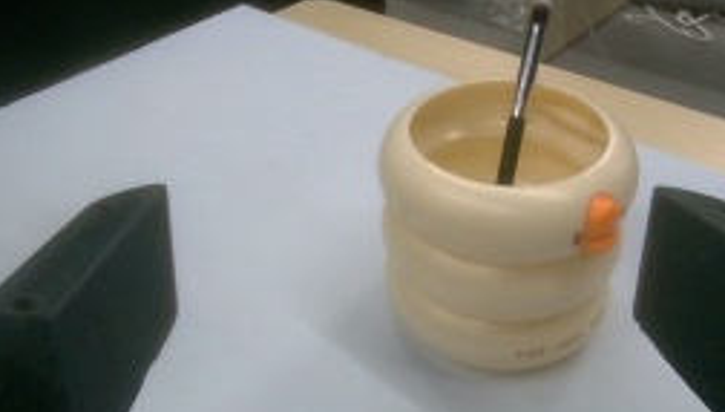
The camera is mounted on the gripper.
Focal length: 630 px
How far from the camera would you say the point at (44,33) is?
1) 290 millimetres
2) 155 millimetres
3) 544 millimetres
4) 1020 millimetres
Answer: 4)
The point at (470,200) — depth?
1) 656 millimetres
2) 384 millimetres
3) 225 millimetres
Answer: 3)
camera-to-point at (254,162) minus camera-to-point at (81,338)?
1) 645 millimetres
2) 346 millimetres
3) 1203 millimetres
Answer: 2)
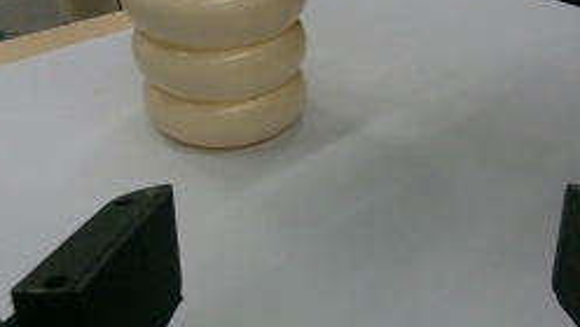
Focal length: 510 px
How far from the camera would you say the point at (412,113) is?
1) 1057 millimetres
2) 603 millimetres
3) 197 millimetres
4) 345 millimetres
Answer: 4)
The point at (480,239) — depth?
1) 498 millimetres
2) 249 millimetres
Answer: 2)
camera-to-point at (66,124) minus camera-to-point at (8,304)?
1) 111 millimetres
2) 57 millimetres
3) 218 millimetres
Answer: 1)
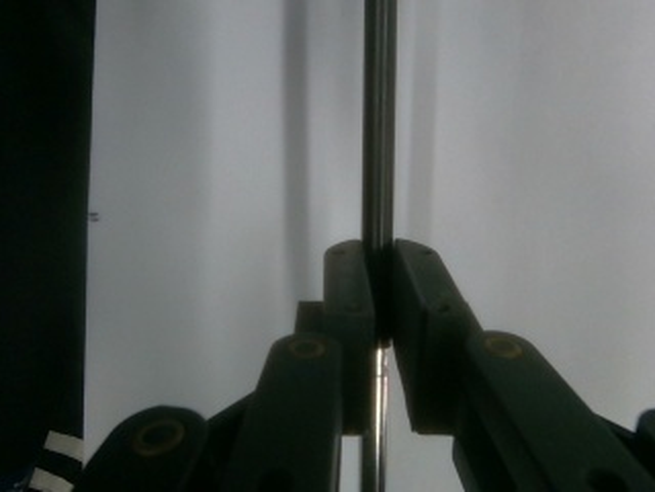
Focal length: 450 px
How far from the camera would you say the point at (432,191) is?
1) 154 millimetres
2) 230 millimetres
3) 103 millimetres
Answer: 1)
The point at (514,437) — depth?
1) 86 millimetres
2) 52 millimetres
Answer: 2)
